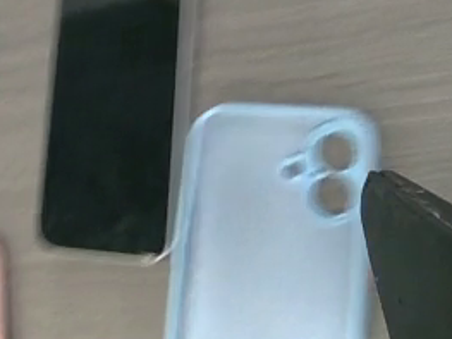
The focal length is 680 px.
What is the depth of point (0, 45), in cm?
34.8
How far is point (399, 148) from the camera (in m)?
0.26
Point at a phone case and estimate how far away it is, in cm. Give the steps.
Position in the image: (268, 293)
Opposite edges: (170, 297), (368, 317)
Size in pixels = √((368 - 170)² + (317 - 297)²) = 199 px
Real size ≈ 7.9 cm
Distance from the camera = focal length × real size / size in pixels = 680 × 7.9 / 199 = 27.0 cm
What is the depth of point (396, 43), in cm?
27.2
